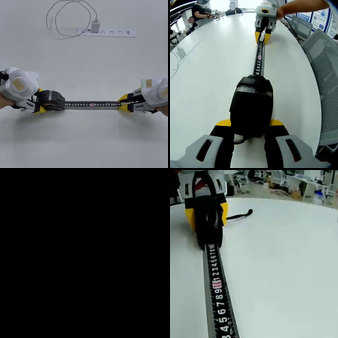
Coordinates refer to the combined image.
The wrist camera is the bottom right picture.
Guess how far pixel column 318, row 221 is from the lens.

46.0 centimeters

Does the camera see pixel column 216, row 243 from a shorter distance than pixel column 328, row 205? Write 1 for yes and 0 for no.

1

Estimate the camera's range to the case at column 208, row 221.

23.9 centimeters

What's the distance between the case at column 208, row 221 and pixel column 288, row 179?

492.5 centimeters

